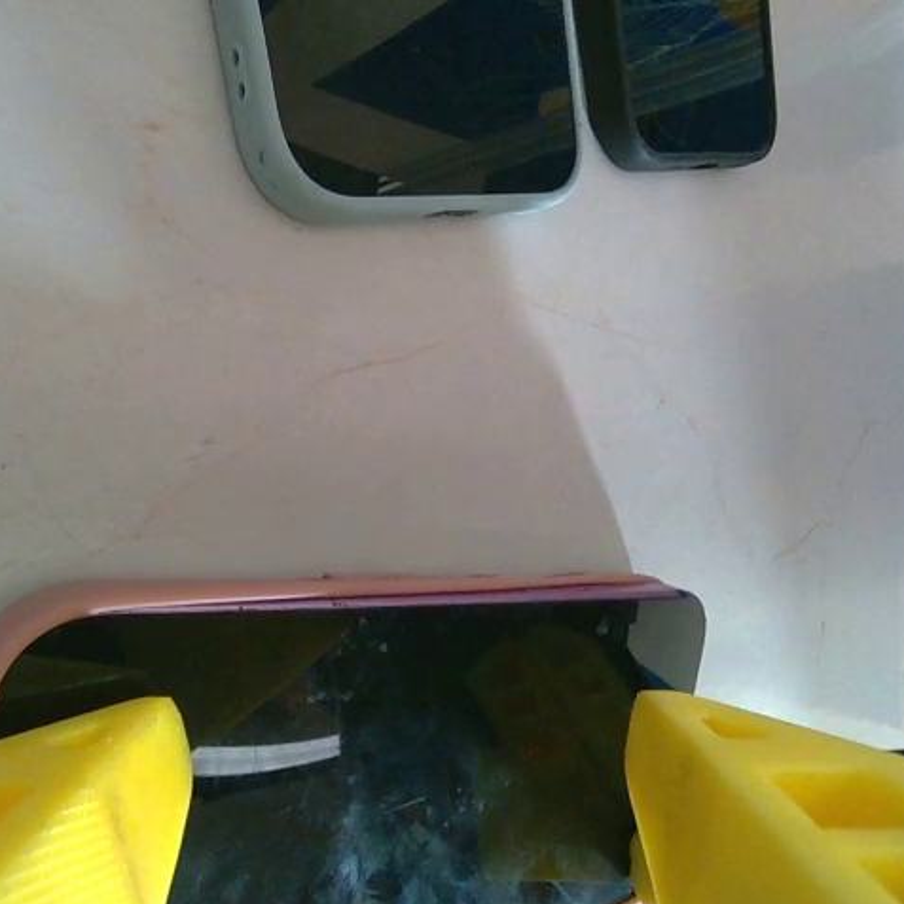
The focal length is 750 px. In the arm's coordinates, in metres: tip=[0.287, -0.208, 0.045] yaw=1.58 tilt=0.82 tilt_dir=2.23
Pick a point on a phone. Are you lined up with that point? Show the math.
Phone: at (383, 108)
Where the gripper would land if lowered straight down: (297, 688)
Gap right in the image ≈ 0.014 m
Gap up in the image ≈ 0.091 m
Image right, in the arm's axes = (cos(yaw), sin(yaw)) = (cos(1.58), sin(1.58)) = (-0.009, 1.000)
Image up, in the arm's axes = (-sin(yaw), cos(yaw)) = (-1.000, -0.009)
Move = gap right × image right + gap up × image up = 0.014 × (-0.009, 1.000) + 0.091 × (-1.000, -0.009) = (-0.091, 0.013) m
New position = tip + move = (0.287, -0.208) + (-0.091, 0.013) = (0.196, -0.195) m
Distance to move = √((-0.091)² + 0.013²) = 0.092 m
Lined up (within 0.02 m)? 0.092 ≥ 0.02, so no
